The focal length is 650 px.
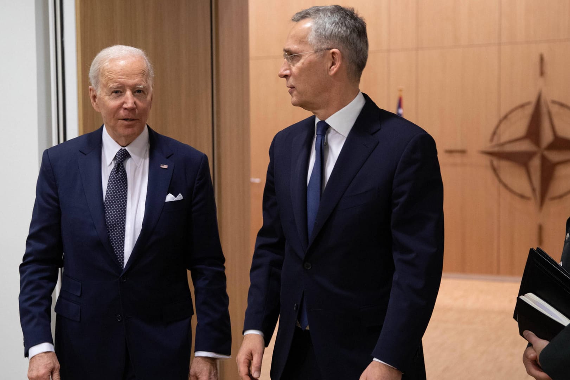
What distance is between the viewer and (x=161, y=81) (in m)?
3.24

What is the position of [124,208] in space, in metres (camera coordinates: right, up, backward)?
(-0.50, -0.06, -2.04)

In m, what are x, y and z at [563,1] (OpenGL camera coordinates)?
(3.28, 2.22, -7.64)

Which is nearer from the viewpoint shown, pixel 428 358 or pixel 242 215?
pixel 242 215

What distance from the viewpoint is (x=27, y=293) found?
2012 mm

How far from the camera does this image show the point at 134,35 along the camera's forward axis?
3.02 meters

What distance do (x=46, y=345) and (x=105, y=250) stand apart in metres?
0.33

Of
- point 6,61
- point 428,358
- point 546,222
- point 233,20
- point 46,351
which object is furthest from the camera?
point 546,222

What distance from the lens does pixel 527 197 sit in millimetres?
7816

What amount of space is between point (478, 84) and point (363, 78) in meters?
1.46

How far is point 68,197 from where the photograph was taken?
80.2 inches

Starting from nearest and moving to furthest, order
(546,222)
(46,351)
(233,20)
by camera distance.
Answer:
(46,351) < (233,20) < (546,222)

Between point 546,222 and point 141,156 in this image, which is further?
point 546,222

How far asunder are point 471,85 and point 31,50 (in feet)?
20.9

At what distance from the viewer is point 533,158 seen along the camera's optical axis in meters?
7.77

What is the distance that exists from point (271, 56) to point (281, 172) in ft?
23.4

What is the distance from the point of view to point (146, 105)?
2080mm

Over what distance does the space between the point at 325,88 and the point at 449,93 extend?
6.57 m

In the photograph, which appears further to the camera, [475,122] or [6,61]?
[475,122]

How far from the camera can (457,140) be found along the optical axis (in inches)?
318

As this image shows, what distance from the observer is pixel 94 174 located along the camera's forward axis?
2053 millimetres

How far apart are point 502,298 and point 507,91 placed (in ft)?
8.31

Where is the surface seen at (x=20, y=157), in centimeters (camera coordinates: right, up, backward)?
(-108, 13, -265)
